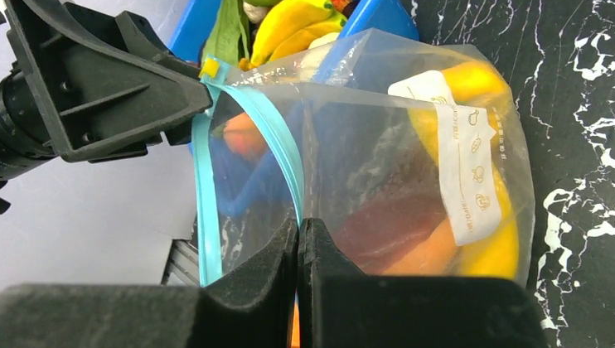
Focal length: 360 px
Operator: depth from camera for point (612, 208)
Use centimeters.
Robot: Around 25.5 cm.
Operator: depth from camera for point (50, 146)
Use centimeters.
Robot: Around 24.3 cm.
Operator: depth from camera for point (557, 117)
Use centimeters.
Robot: Around 29.5 cm.
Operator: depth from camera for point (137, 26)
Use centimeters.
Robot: Around 26.2 cm.
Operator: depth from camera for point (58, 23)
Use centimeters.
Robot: Around 18.9 cm.
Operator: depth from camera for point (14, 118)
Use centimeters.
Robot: Around 23.3 cm.
